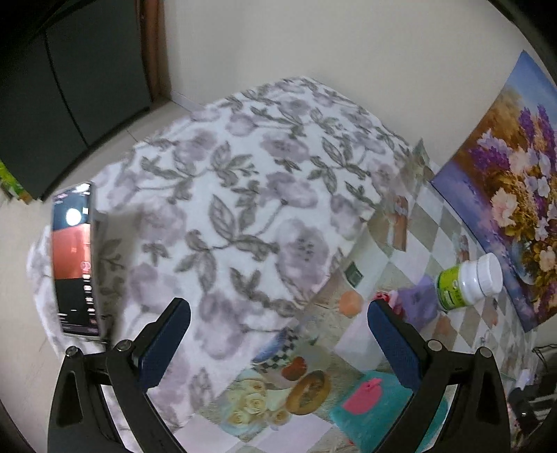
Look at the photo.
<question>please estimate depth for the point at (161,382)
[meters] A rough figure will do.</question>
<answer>0.15 meters</answer>
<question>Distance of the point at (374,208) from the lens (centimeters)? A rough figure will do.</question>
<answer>27 centimeters</answer>
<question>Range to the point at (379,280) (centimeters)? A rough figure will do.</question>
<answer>23 centimeters</answer>
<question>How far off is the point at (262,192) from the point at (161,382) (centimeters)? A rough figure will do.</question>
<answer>24 centimeters</answer>
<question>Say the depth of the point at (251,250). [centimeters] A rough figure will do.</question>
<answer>22 centimeters</answer>
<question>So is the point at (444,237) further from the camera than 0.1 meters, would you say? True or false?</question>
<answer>true</answer>
